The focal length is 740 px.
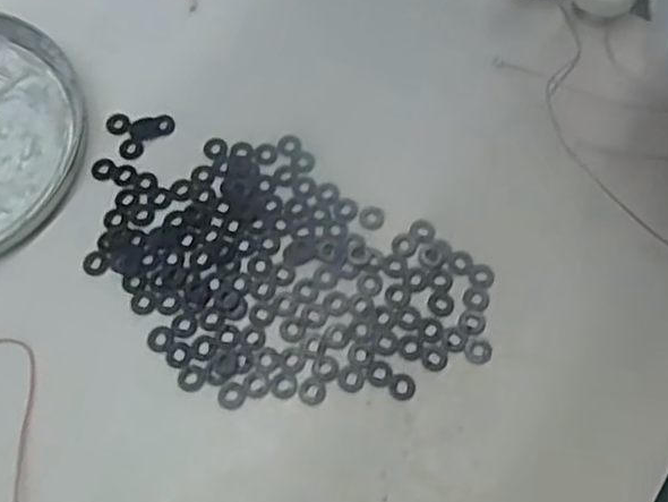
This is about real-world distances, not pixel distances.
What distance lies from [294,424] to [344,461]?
0.023 metres

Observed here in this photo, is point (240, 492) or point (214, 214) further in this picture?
point (214, 214)

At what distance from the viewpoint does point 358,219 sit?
319mm

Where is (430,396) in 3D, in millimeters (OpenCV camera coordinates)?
(38, 55, 293)

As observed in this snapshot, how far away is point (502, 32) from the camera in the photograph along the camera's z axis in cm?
35.2

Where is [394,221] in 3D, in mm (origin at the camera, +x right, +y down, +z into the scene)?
(26, -14, 319)

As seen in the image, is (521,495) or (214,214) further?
(214,214)

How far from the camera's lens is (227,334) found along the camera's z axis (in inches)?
11.94

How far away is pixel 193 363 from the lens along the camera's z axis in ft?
0.984

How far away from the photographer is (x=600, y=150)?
326 millimetres

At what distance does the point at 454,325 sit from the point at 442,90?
114 millimetres

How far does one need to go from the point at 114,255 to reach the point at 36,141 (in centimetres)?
7.0

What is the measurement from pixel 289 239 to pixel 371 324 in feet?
0.165

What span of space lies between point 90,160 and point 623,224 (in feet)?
0.764

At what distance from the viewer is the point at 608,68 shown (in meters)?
0.340

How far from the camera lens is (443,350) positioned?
30.0 cm

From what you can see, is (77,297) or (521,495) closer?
(521,495)

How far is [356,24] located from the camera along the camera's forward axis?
0.363m

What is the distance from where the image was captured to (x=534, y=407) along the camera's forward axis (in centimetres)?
28.9

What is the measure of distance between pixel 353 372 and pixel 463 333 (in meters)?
0.047

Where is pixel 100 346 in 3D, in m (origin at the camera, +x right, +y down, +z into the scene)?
(-0.093, 0.037, 0.302)
